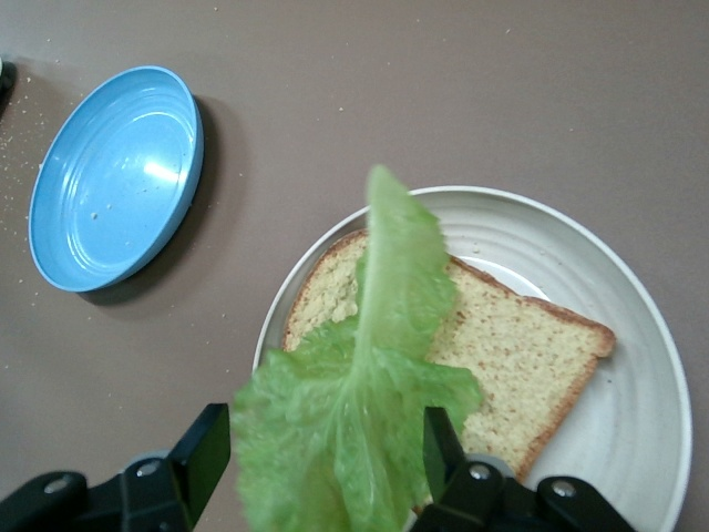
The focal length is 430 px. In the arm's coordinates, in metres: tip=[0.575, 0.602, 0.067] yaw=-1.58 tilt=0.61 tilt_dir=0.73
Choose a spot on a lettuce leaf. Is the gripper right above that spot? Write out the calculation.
Lettuce leaf: at (328, 416)
Where the gripper would land: (340, 423)
Error right in the picture ≈ -0.005 m
Error up in the picture ≈ 0.002 m
Picture right, in the arm's axes = (cos(yaw), sin(yaw)) = (cos(-1.58), sin(-1.58)) = (-0.009, -1.000)
Picture up, in the arm's axes = (-sin(yaw), cos(yaw)) = (1.000, -0.009)
Move = error right × picture right + error up × picture up = -0.005 × (-0.009, -1.000) + 0.002 × (1.000, -0.009) = (0.002, 0.005) m
Target = tip + move = (0.575, 0.602) + (0.002, 0.005) = (0.577, 0.607) m
Length of the move = √(0.002² + 0.005²) = 0.005 m
Lined up (within 0.02 m)? 0.005 < 0.02, so yes
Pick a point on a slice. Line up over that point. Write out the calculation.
Slice: at (533, 354)
Where the gripper would land: (340, 423)
Error right in the picture ≈ 0.074 m
Error up in the picture ≈ 0.026 m
Picture right, in the arm's axes = (cos(yaw), sin(yaw)) = (cos(-1.58), sin(-1.58)) = (-0.009, -1.000)
Picture up, in the arm's axes = (-sin(yaw), cos(yaw)) = (1.000, -0.009)
Move = error right × picture right + error up × picture up = 0.074 × (-0.009, -1.000) + 0.026 × (1.000, -0.009) = (0.025, -0.074) m
Target = tip + move = (0.575, 0.602) + (0.025, -0.074) = (0.600, 0.528) m
Length of the move = √(0.025² + (-0.074)²) = 0.078 m
Already lined up (within 0.02 m)? 0.078 ≥ 0.02, so no
